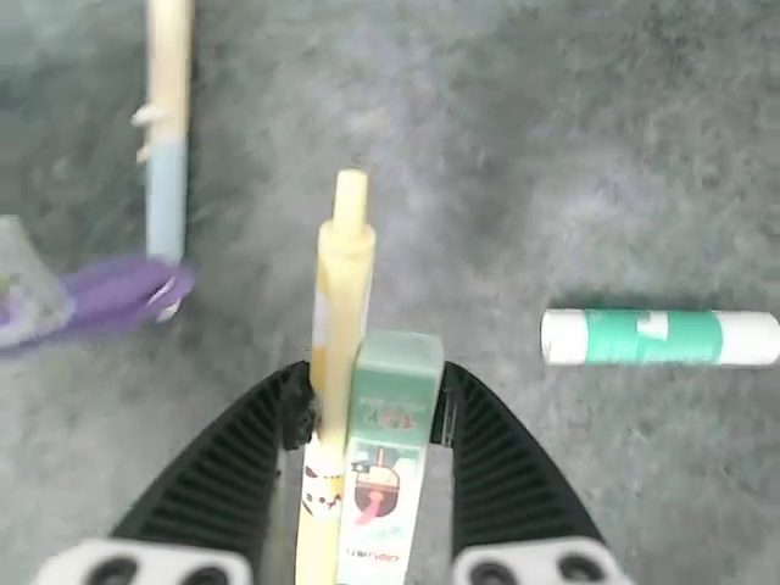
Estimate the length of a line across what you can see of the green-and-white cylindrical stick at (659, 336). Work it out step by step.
Real size ~ 1.9 cm
Edge pixels: (659, 362), (660, 310)
Apparent size = sqrt((660 - 659)**2 + (362 - 310)**2) = 52 px
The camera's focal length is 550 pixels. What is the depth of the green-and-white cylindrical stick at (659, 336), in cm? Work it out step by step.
Depth = focal length * real size / apparent size = 550 * 1.9 / 52 = 20.1 cm
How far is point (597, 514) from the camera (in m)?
0.244
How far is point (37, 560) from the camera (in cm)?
26.8
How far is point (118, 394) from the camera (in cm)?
23.6
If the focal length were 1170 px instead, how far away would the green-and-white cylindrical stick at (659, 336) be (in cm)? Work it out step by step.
Depth = focal length * real size / apparent size = 1170 * 1.9 / 52 = 42.8 cm
